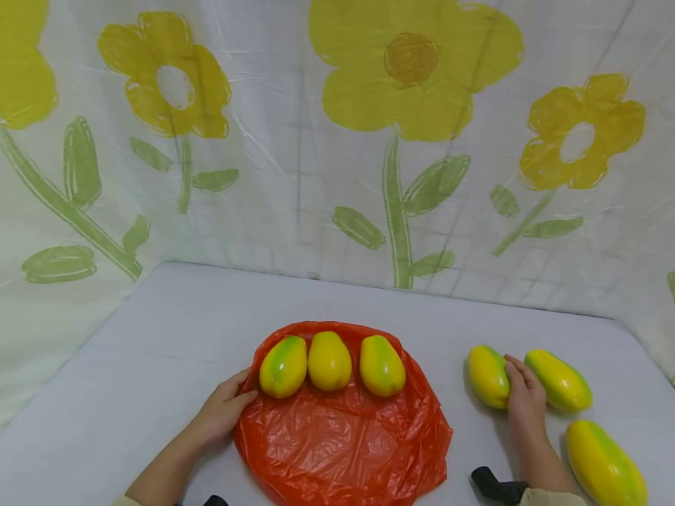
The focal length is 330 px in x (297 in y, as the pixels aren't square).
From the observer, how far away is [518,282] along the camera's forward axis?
660 millimetres

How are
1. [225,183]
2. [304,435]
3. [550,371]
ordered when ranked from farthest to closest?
[225,183]
[550,371]
[304,435]

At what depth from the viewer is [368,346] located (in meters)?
0.532

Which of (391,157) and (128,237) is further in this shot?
(128,237)

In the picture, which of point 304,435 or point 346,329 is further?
point 346,329

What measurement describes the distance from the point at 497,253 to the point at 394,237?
193 millimetres

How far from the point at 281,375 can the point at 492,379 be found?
31.5cm

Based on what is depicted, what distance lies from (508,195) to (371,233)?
240 mm

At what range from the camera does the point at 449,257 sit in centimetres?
64.3

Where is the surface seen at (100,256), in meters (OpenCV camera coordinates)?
(-0.381, 0.006, 0.537)

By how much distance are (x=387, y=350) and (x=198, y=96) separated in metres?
0.518

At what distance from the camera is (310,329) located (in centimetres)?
54.5

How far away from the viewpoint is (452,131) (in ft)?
1.623

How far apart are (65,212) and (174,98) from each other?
0.779ft

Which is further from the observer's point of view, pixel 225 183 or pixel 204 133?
pixel 225 183

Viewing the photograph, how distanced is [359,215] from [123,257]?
432mm

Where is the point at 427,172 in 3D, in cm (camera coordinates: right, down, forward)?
(14.5, -14.5, 53.7)

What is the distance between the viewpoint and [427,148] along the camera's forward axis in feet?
1.683

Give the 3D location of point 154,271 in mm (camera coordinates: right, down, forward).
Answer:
(-369, 42, 674)

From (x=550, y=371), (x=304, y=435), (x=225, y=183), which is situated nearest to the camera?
(x=304, y=435)

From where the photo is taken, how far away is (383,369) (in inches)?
19.00

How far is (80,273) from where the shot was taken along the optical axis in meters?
0.492

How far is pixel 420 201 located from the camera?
57.7 cm
